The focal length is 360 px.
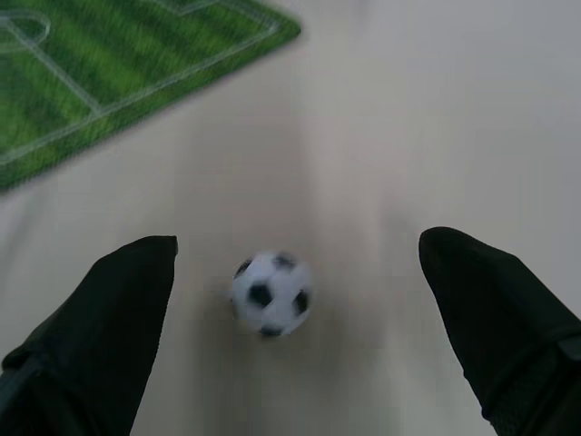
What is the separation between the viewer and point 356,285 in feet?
0.403

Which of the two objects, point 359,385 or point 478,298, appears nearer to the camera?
point 478,298

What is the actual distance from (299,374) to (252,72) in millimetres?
143

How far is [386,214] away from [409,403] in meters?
0.066

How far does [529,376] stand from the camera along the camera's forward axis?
0.061 m

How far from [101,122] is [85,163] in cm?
1.9

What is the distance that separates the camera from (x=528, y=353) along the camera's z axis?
0.197 feet

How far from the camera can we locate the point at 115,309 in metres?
0.065

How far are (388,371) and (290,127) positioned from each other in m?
0.106

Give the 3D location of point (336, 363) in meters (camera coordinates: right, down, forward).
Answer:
(0.015, 0.044, 0.108)

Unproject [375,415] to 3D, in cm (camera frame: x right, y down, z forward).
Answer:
(2.6, 5.7, 10.2)

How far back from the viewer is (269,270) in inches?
3.85

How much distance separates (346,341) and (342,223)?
0.044 meters

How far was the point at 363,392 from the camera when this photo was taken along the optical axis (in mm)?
105

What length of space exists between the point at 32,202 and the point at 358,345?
0.121 m

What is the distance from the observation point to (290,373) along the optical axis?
104 mm

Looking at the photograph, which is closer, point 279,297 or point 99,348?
point 99,348

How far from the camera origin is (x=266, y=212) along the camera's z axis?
0.442 ft

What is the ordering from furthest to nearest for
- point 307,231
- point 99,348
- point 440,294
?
point 307,231
point 440,294
point 99,348

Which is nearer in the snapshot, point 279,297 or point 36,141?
point 279,297

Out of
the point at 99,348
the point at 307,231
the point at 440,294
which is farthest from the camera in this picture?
the point at 307,231

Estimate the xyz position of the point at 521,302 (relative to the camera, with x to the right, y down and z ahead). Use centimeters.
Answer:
(4.2, 1.5, 6.4)

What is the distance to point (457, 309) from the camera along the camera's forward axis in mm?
83
